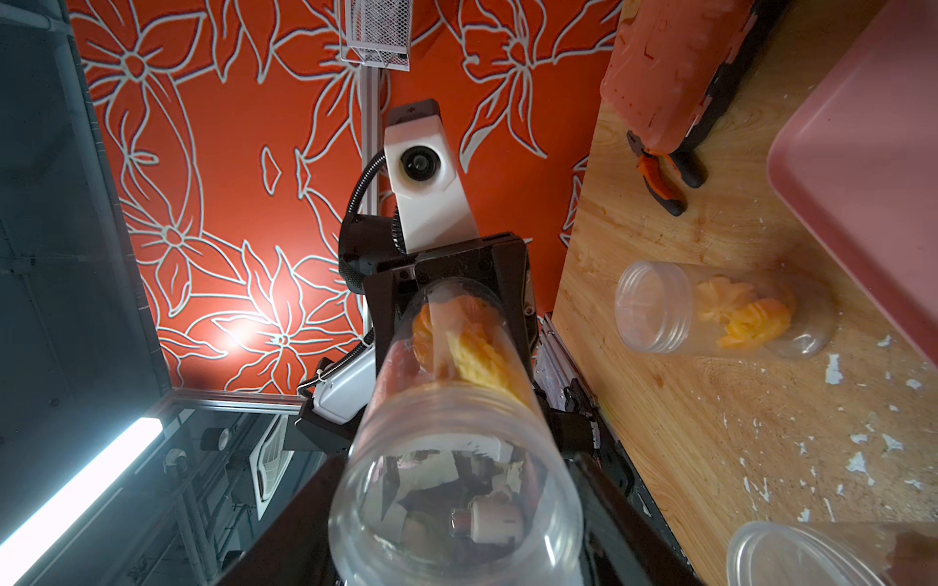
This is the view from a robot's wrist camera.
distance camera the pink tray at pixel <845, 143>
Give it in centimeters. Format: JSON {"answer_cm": 22.4}
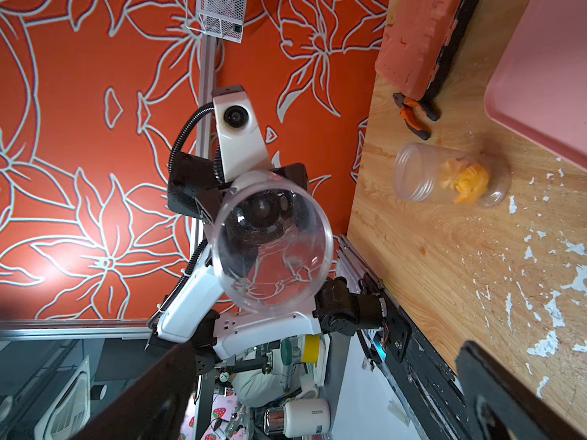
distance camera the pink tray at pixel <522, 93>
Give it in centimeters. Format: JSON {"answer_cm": 31.9}
